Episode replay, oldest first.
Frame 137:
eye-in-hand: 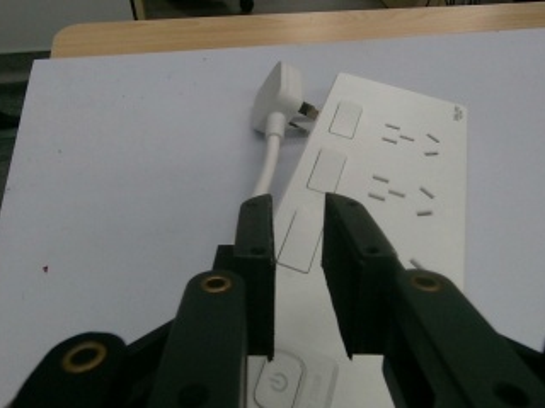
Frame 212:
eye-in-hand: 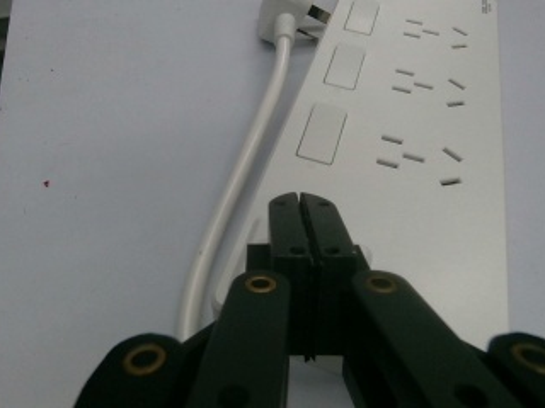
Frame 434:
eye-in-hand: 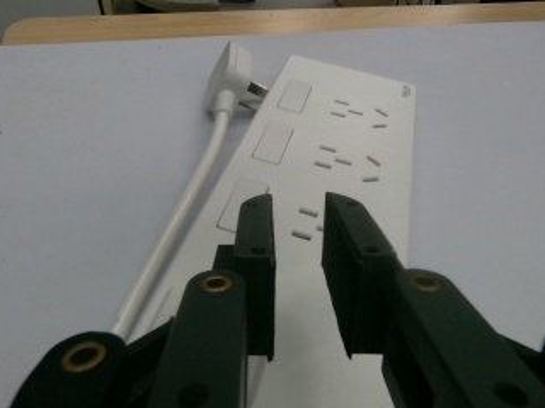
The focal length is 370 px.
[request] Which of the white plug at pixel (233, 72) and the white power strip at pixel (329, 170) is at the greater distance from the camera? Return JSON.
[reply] {"value": "white plug"}
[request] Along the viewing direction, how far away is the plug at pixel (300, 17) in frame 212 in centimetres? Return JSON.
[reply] {"value_cm": 20}
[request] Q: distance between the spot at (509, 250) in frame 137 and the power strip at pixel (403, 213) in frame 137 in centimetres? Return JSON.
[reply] {"value_cm": 7}
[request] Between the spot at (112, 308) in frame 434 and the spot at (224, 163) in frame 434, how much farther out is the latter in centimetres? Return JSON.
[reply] {"value_cm": 6}
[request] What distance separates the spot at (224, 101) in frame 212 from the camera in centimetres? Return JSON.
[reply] {"value_cm": 19}
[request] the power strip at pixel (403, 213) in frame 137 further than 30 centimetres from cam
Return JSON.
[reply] {"value": false}
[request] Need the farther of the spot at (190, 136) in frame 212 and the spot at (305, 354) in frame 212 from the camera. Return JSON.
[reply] {"value": "spot at (190, 136) in frame 212"}
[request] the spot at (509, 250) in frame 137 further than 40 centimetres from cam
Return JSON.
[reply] {"value": false}
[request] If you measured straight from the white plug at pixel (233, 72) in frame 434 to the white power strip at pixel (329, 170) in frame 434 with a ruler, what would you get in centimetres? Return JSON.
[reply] {"value_cm": 8}
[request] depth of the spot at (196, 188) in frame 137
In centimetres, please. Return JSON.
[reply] {"value_cm": 20}
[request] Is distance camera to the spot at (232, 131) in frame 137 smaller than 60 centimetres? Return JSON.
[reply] {"value": true}
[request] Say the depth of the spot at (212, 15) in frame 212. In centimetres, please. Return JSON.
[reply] {"value_cm": 23}
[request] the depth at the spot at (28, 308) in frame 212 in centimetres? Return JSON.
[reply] {"value_cm": 13}
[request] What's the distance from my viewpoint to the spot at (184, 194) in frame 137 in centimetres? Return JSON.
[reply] {"value_cm": 20}
